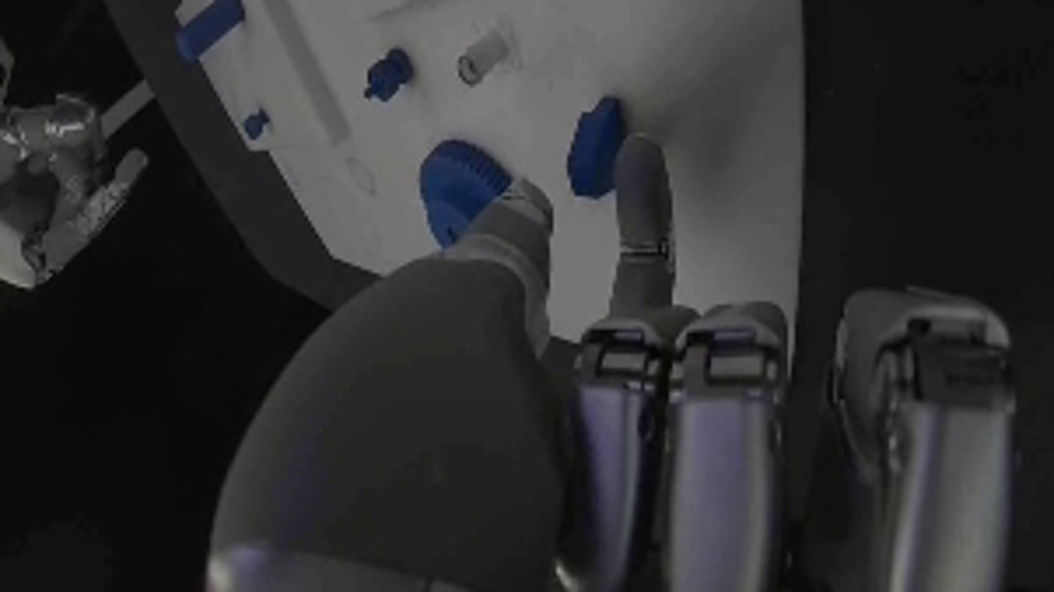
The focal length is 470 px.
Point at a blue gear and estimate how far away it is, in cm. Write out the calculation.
Location: (453, 180)
Endpoints: (428, 212), (485, 155)
Size in pixels = sqrt((485 - 428)^2 + (212 - 155)^2) = 81 px
Real size: about 3.7 cm
Depth = focal length * real size / size in pixels = 470 * 3.7 / 81 = 21.5 cm
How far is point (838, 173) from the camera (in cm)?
12.7
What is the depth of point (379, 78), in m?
0.188
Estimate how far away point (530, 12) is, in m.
0.147
